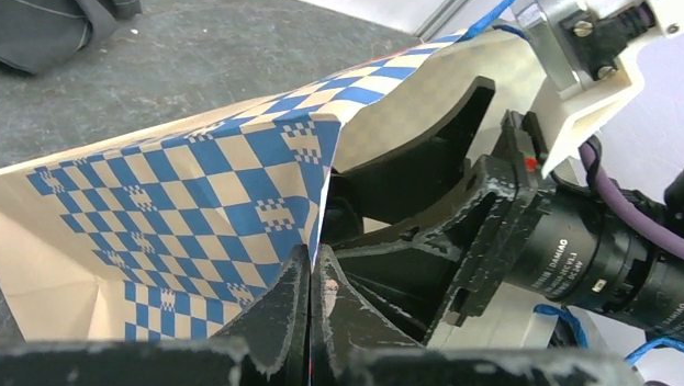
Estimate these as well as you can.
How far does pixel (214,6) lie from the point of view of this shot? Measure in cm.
63.2 centimetres.
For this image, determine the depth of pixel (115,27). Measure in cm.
44.8 centimetres.
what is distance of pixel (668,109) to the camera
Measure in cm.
75.2 centimetres.
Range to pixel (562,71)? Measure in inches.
7.3 inches.
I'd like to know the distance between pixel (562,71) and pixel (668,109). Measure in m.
0.707 metres.
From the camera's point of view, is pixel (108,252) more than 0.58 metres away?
No.
